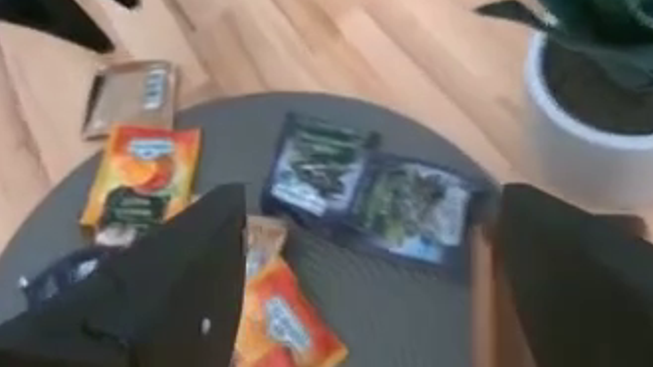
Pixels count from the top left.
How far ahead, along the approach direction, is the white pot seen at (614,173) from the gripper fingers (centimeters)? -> about 19 cm
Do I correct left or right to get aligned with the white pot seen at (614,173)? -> right
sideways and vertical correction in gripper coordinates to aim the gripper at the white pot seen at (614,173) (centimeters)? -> 13 cm right, 9 cm down
